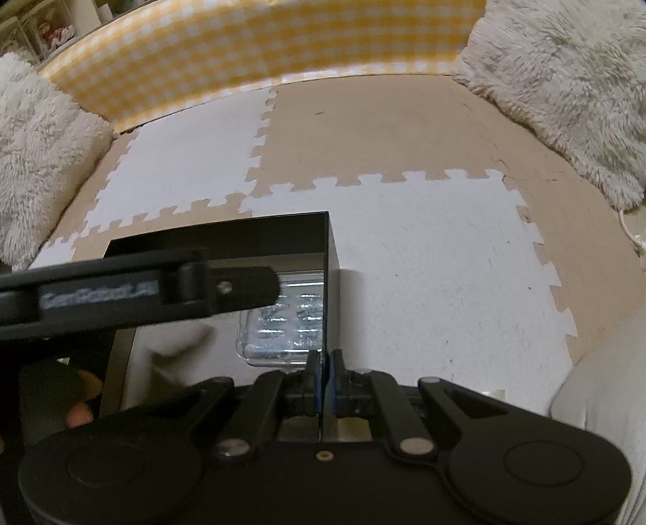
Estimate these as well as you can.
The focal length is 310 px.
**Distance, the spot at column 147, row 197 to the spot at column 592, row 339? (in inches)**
about 21.0 in

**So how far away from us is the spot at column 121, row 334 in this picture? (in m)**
about 0.238 m

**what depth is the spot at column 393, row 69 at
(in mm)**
about 468 mm

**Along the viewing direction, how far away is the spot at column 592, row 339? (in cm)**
about 18.9 cm

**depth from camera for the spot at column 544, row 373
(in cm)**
about 18.5 cm

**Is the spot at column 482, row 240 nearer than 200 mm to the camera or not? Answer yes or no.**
no

